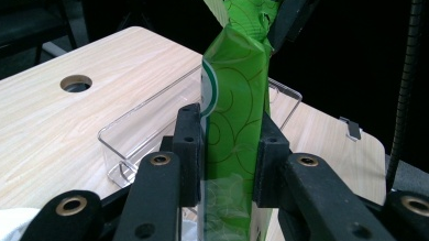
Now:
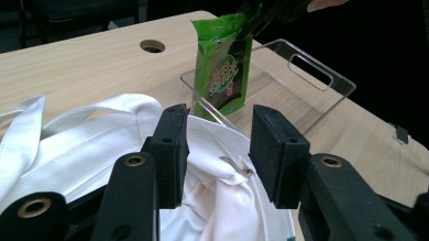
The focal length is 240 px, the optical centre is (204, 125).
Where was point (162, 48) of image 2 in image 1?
[89, 83]
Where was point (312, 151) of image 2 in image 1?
hidden
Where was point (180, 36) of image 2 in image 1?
[110, 64]
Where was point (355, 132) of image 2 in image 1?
[310, 139]
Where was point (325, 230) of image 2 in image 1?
on the gripper
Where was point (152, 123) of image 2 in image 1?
hidden
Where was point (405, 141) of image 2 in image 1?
[358, 137]
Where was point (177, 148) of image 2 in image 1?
on the gripper
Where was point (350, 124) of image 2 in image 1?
[303, 131]
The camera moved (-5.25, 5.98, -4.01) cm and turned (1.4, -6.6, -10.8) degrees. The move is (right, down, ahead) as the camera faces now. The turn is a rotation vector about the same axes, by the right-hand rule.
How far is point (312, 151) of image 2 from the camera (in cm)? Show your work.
In image 1: hidden, so can't triangulate
Estimated depth: about 37.5 cm
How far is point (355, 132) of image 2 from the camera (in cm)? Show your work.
In image 1: (310, 139)
Lens distortion: small
With the camera's turn undone = (310, 139) rotated by (-1.4, 6.6, 10.8) degrees = (340, 169)
Parallax in y = 169 - 132 = 37 px
Pixels from centre = 169 - 125 = 44 px
Depth = (focal length * move down - pixels from centre * move ahead) / parallax = (240 * 5.98 - 44 * (-4.01)) / 37 = (1435.2 - (-176.44)) / 37 = 1611.64 / 37 = 43.6 cm
